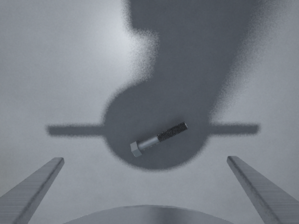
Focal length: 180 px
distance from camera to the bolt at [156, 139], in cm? approx. 14.9cm
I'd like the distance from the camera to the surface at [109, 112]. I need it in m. approx. 0.148m
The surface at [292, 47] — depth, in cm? approx. 12.8cm
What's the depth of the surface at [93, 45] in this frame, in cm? approx. 12.5cm
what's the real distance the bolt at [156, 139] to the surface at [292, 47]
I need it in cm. approx. 12.1cm
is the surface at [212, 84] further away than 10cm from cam yes
